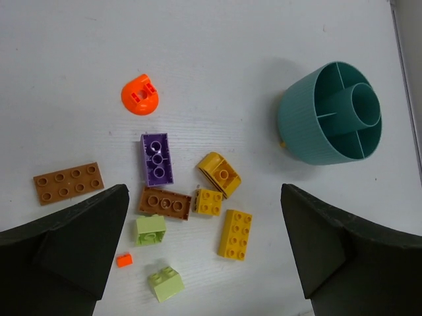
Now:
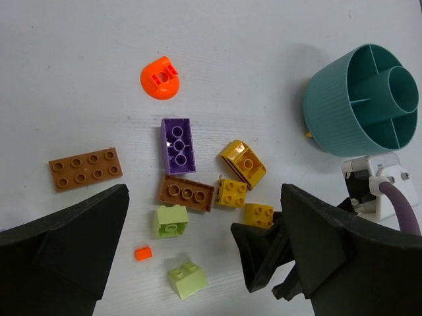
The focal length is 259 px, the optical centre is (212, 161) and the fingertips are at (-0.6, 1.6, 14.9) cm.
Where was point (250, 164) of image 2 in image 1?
[226, 174]
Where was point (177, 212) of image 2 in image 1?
[156, 222]
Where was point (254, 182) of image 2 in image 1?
[230, 191]
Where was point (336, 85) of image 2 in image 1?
[305, 100]
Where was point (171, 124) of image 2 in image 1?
[149, 139]
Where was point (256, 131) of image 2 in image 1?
[232, 142]
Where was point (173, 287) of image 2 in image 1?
[152, 291]
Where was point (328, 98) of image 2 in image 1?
[298, 112]
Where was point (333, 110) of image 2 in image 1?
[303, 123]
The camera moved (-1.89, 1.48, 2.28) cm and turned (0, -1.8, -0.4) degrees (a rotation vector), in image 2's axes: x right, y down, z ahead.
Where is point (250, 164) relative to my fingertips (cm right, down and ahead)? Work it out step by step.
Same point in image 1: (226, 174)
Lens distortion: small
Corrected for the turn = (226, 174) rotated by (0, 1.8, 0.4) degrees = (234, 174)
Shift in x = 234 − 250 = -16 px
Pixels from centre = 234 − 212 = 22 px
Depth = (focal length × move right − pixels from centre × move ahead) ÷ shift = (259 × (-1.89) − 22 × 2.28) ÷ (-16) = (-489.51 − 50.16) ÷ (-16) = -539.67 ÷ (-16) = 33.7 cm
Right of the camera = (x − centre x) × depth ÷ focal length = (250 − 212) × 33.7 ÷ 259 = 4.9 cm
Down from the camera = (y − centre y) × depth ÷ focal length = (164 − 161) × 33.7 ÷ 259 = 0.4 cm
Offset = (right, down, depth) − fingertips = (4.9, 0.4, 33.7) − (-0.6, 1.6, 14.9) = (5.5, -1.2, 18.8) cm
Between the fingers? no
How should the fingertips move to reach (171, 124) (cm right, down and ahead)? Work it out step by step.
Same point in image 1: (149, 139)
Lens distortion: small
Corrected for the turn = (149, 139) rotated by (0, 1.8, 0.4) degrees = (158, 139)
Shift in y = 139 − 124 = 15 px
Pixels from centre = 139 − 161 = -22 px
Depth = (focal length × move down − pixels from centre × move ahead) ÷ shift = (259 × 1.48 − (-22) × 2.28) ÷ 15 = (383.32 − (-50.16)) ÷ 15 = 433.48 ÷ 15 = 28.9 cm
Right of the camera = (x − centre x) × depth ÷ focal length = (171 − 212) × 28.9 ÷ 259 = -4.6 cm
Down from the camera = (y − centre y) × depth ÷ focal length = (124 − 161) × 28.9 ÷ 259 = -4.1 cm
Offset = (right, down, depth) − fingertips = (-4.6, -4.1, 28.9) − (-0.6, 1.6, 14.9) = (-4.0, -5.7, 14.0) cm
Between the fingers? no
